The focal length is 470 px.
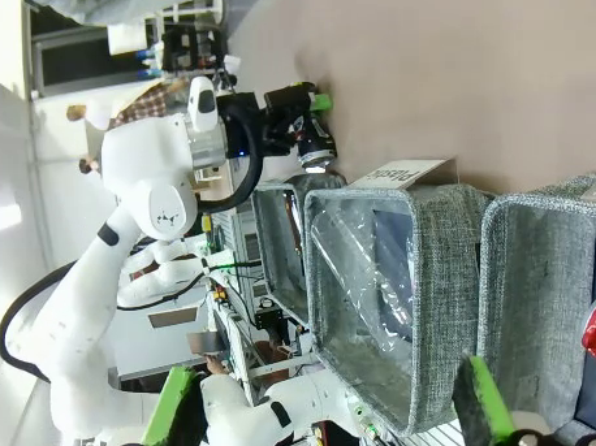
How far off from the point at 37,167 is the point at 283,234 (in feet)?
17.282

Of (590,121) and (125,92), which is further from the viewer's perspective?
(125,92)

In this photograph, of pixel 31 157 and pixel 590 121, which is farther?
pixel 31 157

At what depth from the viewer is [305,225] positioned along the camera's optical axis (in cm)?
62.1

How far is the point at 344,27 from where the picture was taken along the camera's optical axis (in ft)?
1.957

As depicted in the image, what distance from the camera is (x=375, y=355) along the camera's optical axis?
1.913ft

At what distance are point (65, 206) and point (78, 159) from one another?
575 mm

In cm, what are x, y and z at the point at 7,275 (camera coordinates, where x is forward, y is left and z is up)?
(356.3, 254.5, -42.3)

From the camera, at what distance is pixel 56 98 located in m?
5.194

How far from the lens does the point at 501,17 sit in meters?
0.338

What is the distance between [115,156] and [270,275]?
44.1 cm

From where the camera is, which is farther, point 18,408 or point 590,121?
point 18,408

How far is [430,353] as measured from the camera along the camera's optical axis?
0.358 meters

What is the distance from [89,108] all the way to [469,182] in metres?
5.399

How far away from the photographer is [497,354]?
1.035ft

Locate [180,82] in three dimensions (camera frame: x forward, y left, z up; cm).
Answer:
(447.3, 117.6, 140.5)

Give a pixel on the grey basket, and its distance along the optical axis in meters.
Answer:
(538, 303), 0.324 meters

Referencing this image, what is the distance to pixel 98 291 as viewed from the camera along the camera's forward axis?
60.8 cm
